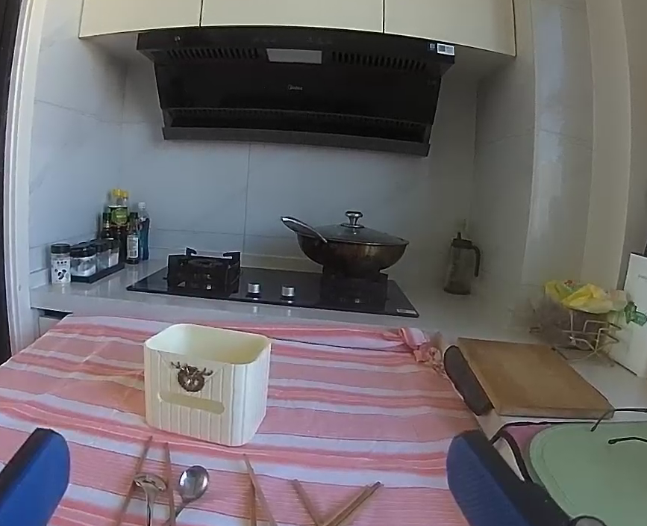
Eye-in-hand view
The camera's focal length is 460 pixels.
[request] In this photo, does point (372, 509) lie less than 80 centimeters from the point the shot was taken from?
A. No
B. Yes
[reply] B. Yes
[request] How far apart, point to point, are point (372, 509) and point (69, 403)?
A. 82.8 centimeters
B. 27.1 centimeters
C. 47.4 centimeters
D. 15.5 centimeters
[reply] C. 47.4 centimeters
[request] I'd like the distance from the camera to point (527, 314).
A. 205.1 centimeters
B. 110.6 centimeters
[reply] B. 110.6 centimeters
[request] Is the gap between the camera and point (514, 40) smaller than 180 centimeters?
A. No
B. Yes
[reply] B. Yes
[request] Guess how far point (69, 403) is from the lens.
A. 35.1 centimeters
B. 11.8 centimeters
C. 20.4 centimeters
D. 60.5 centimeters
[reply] D. 60.5 centimeters
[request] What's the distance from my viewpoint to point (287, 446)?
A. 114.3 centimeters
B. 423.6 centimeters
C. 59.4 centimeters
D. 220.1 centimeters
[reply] C. 59.4 centimeters
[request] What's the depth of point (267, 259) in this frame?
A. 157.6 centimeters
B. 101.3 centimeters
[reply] A. 157.6 centimeters
